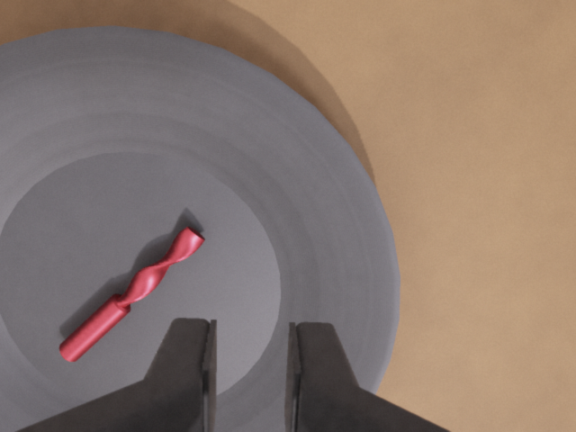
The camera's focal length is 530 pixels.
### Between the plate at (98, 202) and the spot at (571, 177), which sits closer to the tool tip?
plate

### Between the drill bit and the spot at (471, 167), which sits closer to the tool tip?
drill bit

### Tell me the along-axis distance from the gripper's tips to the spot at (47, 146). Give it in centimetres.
10.5

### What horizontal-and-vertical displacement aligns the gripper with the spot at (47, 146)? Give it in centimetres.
8.1 to the left; 2.4 up

